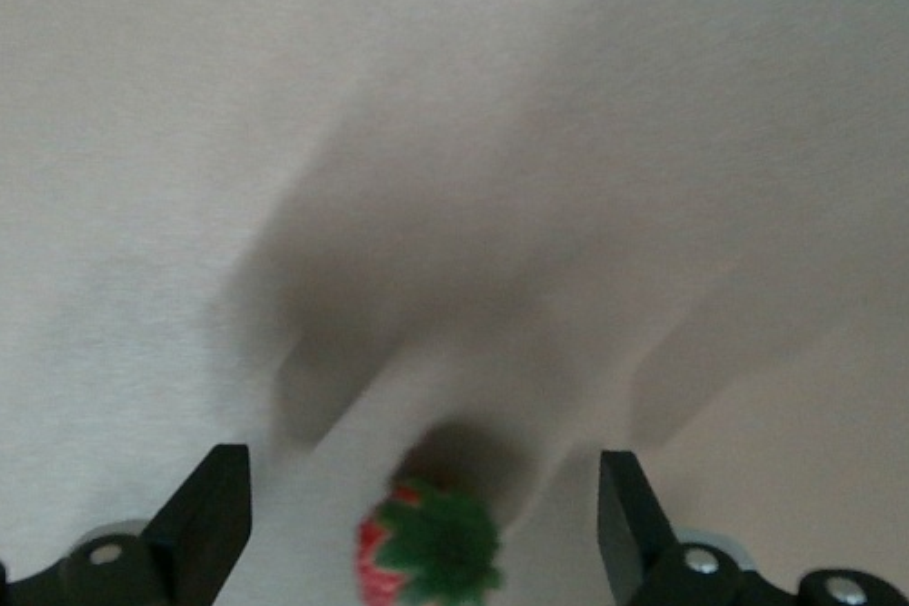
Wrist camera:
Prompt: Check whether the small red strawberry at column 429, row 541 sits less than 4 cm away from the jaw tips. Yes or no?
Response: yes

